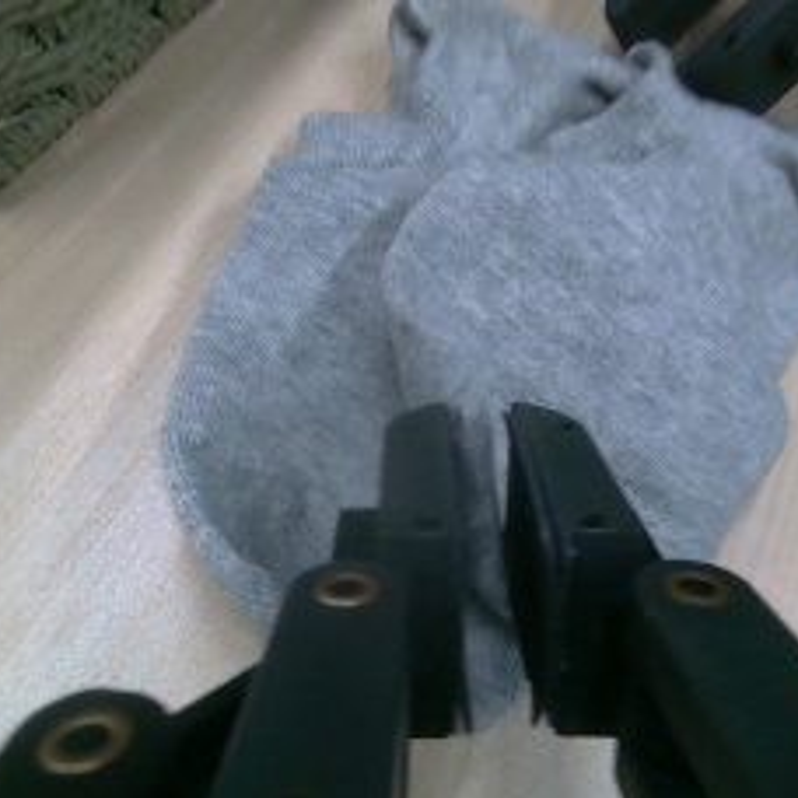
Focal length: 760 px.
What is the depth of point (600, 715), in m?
0.07
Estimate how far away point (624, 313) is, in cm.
11.9
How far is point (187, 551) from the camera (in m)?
0.11
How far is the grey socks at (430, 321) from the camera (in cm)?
12.0
